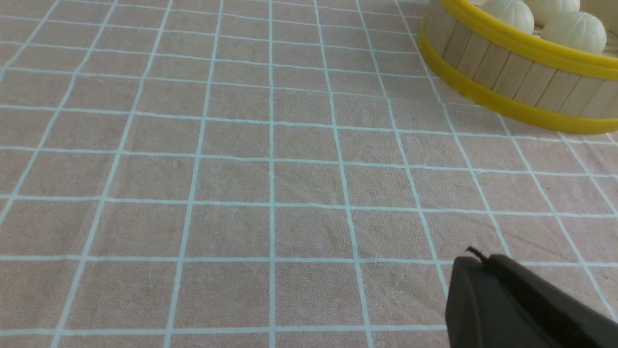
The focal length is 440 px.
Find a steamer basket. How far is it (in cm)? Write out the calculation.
Pixel: (512, 72)
Endpoints: (504, 115), (535, 36)
Apparent size = √((535 - 504)² + (115 - 36)²) = 85 px
True size ≈ 6.6 cm
Depth = focal length × true size / apparent size = 440 × 6.6 / 85 = 34.2 cm
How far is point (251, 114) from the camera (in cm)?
32.6
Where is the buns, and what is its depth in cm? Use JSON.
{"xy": [574, 31], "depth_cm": 37.3}
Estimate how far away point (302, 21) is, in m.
0.44
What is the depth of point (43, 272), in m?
0.22
